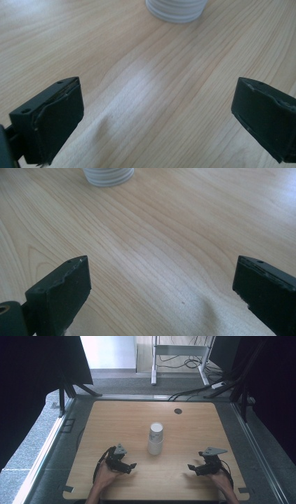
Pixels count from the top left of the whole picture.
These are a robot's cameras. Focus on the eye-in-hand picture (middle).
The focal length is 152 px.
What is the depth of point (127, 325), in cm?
11.8
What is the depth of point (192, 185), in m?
0.20
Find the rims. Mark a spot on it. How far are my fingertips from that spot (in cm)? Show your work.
Where the fingertips would meet: pixel (159, 260), depth ≈ 11.2 cm
Rims: pixel (108, 175), depth ≈ 19.9 cm
Forward = object depth - fingertip depth = 19.9 - 11.2 = 8.7 cm
Right of the fingertips ≈ -6.0 cm
Down from the fingertips ≈ -10.6 cm
Total distance = √(forward² + right² + down²) = √(8.7² + (-6.0)² + (-10.6)²) = 15.0 cm
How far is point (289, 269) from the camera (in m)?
0.13
